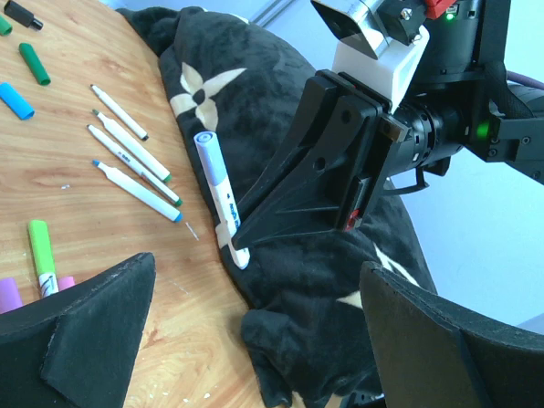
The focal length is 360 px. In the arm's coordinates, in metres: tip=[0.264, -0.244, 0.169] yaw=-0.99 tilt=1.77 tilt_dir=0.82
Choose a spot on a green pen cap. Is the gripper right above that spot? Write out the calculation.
Green pen cap: pixel (37, 227)
Spot straight below the gripper: (46, 402)
Gap right in the picture ≈ -0.071 m
Gap up in the picture ≈ 0.091 m
Picture right, in the arm's axes = (cos(yaw), sin(yaw)) = (cos(-0.99), sin(-0.99)) = (0.549, -0.836)
Picture up, in the arm's axes = (-sin(yaw), cos(yaw)) = (0.836, 0.549)
Move = gap right × picture right + gap up × picture up = -0.071 × (0.549, -0.836) + 0.091 × (0.836, 0.549) = (0.037, 0.109) m
New position = tip + move = (0.264, -0.244) + (0.037, 0.109) = (0.301, -0.135) m
Length of the move = √(0.037² + 0.109²) = 0.115 m
Lined up (within 0.02 m)? 0.115 ≥ 0.02, so no
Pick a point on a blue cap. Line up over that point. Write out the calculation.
Blue cap: pixel (7, 93)
Spot straight below the gripper: (46, 402)
Gap right in the picture ≈ -0.161 m
Gap up in the picture ≈ 0.187 m
Picture right, in the arm's axes = (cos(yaw), sin(yaw)) = (cos(-0.99), sin(-0.99)) = (0.549, -0.836)
Picture up, in the arm's axes = (-sin(yaw), cos(yaw)) = (0.836, 0.549)
Move = gap right × picture right + gap up × picture up = -0.161 × (0.549, -0.836) + 0.187 × (0.836, 0.549) = (0.068, 0.237) m
New position = tip + move = (0.264, -0.244) + (0.068, 0.237) = (0.332, -0.007) m
Length of the move = √(0.068² + 0.237²) = 0.247 m
Lined up before moving (within 0.02 m)? 0.247 ≥ 0.02, so no
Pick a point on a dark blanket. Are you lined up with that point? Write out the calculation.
Dark blanket: pixel (235, 79)
Spot straight below the gripper: (46, 402)
Gap right in the picture ≈ -0.024 m, after correcting for the viewing angle (in raw pixels, the point is right of the landing spot)
Gap up in the picture ≈ 0.430 m
Picture right, in the arm's axes = (cos(yaw), sin(yaw)) = (cos(-0.99), sin(-0.99)) = (0.549, -0.836)
Picture up, in the arm's axes = (-sin(yaw), cos(yaw)) = (0.836, 0.549)
Move = gap right × picture right + gap up × picture up = -0.024 × (0.549, -0.836) + 0.430 × (0.836, 0.549) = (0.346, 0.256) m
New position = tip + move = (0.264, -0.244) + (0.346, 0.256) = (0.610, 0.012) m
Length of the move = √(0.346² + 0.256²) = 0.430 m
Lined up (within 0.02 m)? 0.430 ≥ 0.02, so no
